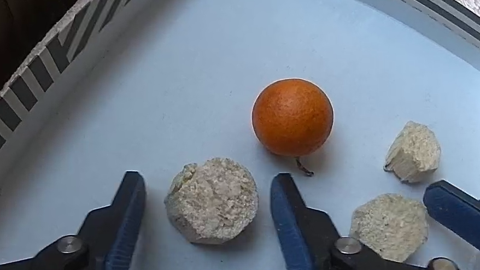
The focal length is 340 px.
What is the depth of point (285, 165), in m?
0.14
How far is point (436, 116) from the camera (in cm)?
15.9
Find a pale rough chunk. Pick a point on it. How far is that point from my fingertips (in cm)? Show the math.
Where the fingertips would meet: at (205, 190), depth ≈ 13.1 cm
Pale rough chunk: at (211, 200), depth ≈ 11.2 cm
Forward = object depth - fingertip depth = 11.2 - 13.1 = -1.9 cm
Right of the fingertips ≈ 0.2 cm
Down from the fingertips ≈ -0.2 cm
Distance = √(forward² + right² + down²) = √((-1.9)² + 0.2² + (-0.2)²) = 1.9 cm
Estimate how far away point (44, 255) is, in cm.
7.2
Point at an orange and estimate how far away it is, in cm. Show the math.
Position in the image: (291, 113)
Edges: (292, 78), (292, 156)
Apparent span = 156 - 78 = 78 px
True span ≈ 3.0 cm
Distance from the camera = focal length · true span / apparent span = 340 · 3.0 / 78 = 13.1 cm
